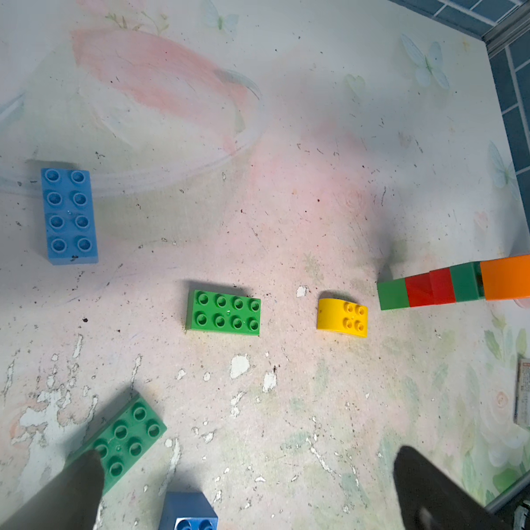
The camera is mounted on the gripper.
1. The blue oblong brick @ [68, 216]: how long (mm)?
66mm.
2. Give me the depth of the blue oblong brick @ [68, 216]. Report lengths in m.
0.216m.
